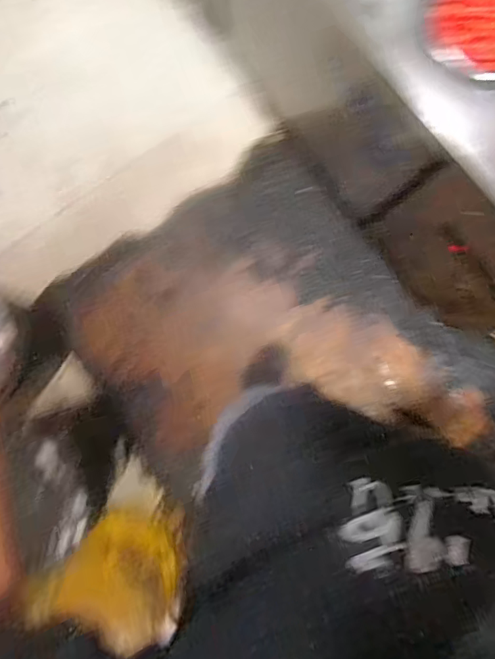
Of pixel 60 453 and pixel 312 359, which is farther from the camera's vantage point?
pixel 312 359

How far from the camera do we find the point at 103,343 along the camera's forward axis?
1.482 meters

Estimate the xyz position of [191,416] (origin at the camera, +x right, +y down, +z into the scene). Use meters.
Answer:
(-0.151, 0.216, 1.525)

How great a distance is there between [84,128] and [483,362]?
1.368 m

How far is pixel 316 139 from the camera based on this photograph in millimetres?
1333

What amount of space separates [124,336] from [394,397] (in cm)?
77.3

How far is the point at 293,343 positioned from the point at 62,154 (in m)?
0.908

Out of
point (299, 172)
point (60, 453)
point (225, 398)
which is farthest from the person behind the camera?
point (225, 398)

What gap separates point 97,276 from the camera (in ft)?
4.873

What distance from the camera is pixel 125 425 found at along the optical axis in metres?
1.471

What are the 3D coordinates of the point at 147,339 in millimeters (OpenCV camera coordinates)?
(-278, 9, 1515)

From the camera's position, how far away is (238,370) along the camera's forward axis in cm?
152.5

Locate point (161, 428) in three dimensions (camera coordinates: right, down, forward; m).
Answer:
(-0.226, 0.245, 1.503)

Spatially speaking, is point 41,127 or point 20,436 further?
point 41,127

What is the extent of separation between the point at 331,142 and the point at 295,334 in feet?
1.804

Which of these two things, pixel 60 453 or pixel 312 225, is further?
pixel 312 225

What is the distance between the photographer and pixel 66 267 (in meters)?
1.455

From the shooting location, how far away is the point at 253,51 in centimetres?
126.5

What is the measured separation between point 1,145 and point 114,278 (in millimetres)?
551

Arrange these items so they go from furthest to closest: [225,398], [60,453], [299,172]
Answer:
1. [225,398]
2. [299,172]
3. [60,453]

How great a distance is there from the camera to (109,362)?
1.480 m

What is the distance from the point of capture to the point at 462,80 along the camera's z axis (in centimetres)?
65.1
